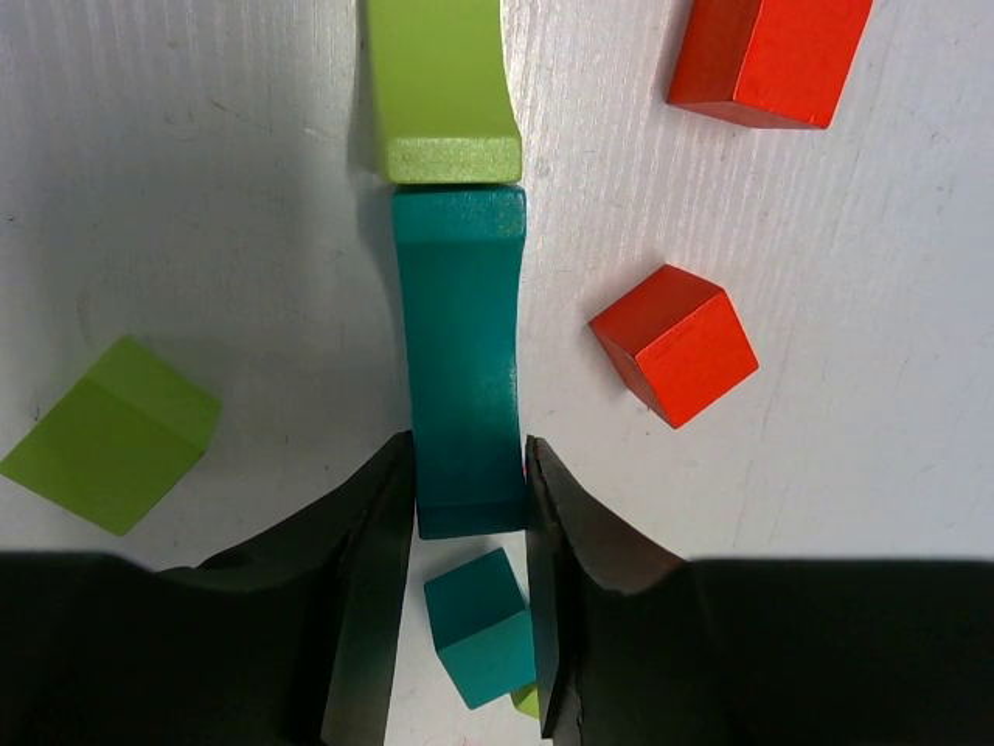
### Estimate the teal curved bar's real width, not how big it looks in the image. Answer in mm.
Approx. 22 millimetres

### Report the depth value at the teal cube seen at <477, 610>. Answer in mm.
Approx. 157 millimetres

### Before I go further, how long is the teal curved bar, in mm?
Approx. 72 millimetres

### What's the camera's distance to the teal curved bar, in mm?
Approx. 112 millimetres

